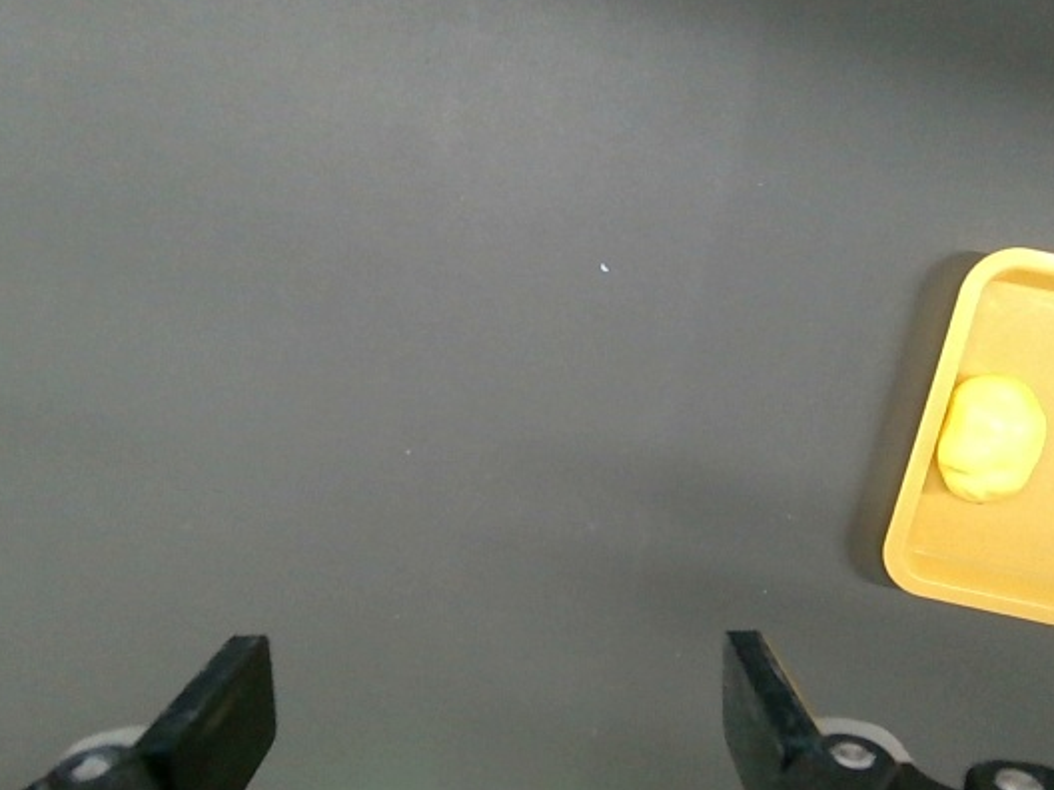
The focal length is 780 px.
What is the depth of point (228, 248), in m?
0.609
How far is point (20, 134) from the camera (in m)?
0.608
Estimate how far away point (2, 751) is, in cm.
71.6
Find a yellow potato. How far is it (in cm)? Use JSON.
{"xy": [993, 431], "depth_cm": 53.4}
